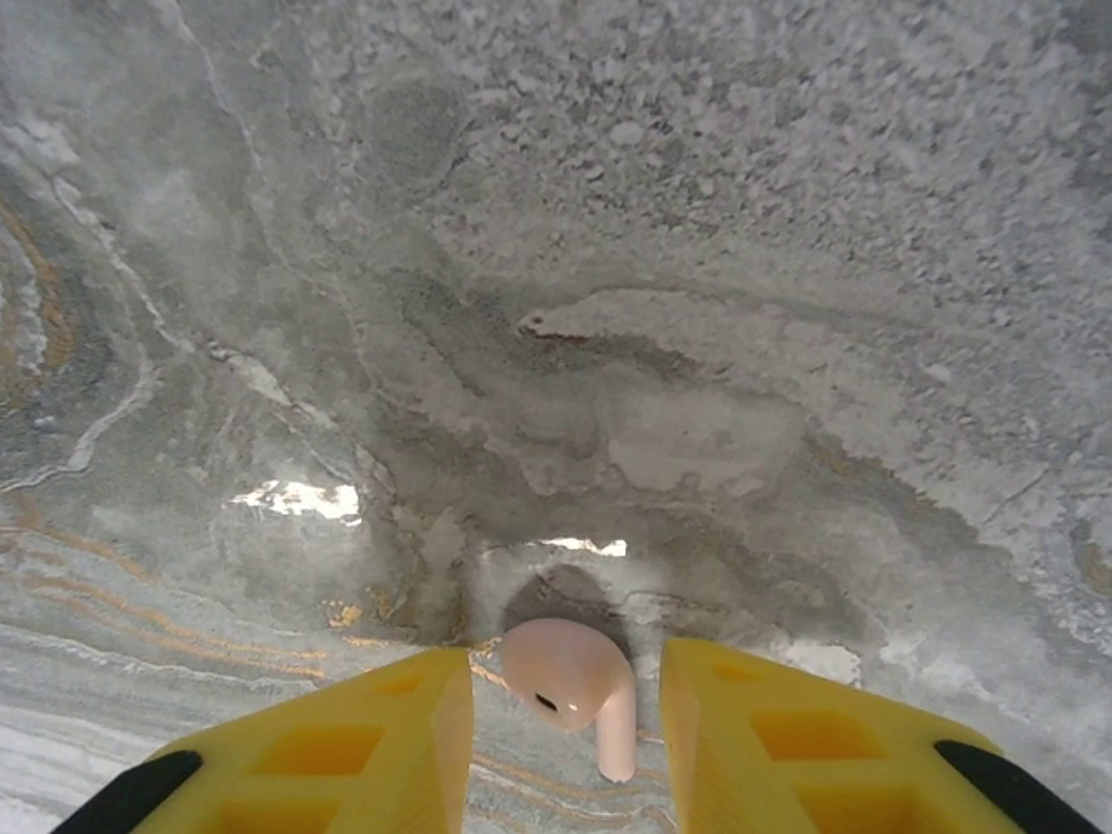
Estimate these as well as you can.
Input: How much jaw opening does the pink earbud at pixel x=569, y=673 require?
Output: 1.4 centimetres
